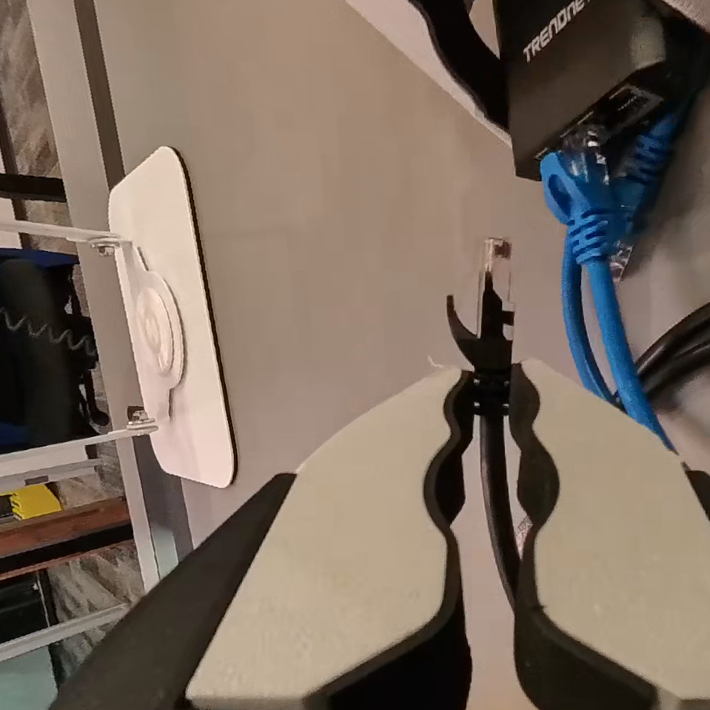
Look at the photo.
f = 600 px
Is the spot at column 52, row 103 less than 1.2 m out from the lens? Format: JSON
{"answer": true}
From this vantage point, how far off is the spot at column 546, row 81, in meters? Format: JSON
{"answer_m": 0.149}
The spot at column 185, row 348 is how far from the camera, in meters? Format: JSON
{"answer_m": 0.460}
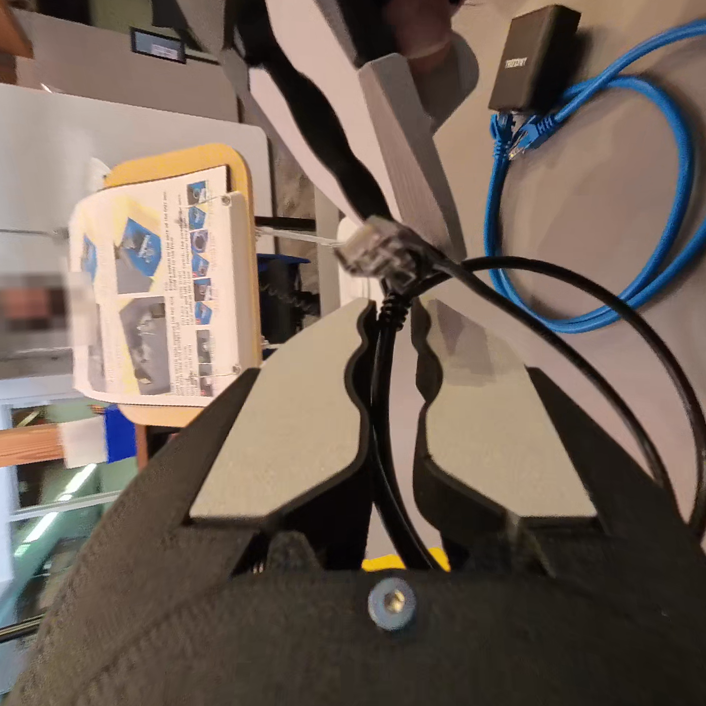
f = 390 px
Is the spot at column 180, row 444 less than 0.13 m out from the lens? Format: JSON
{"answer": true}
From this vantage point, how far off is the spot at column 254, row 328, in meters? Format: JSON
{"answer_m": 0.471}
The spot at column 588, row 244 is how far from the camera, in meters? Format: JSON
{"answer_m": 0.215}
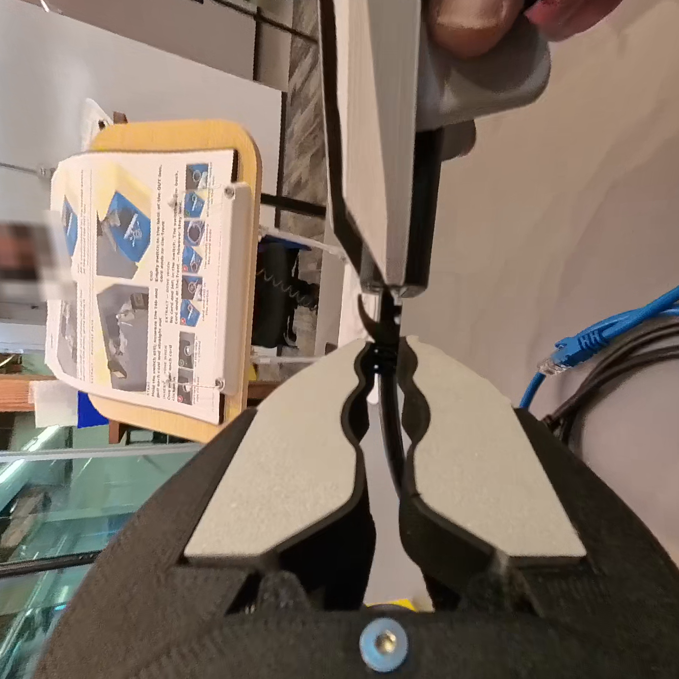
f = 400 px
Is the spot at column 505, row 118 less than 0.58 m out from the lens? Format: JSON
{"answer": true}
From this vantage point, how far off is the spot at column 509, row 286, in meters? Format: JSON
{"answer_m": 0.279}
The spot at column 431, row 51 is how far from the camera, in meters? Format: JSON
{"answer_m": 0.103}
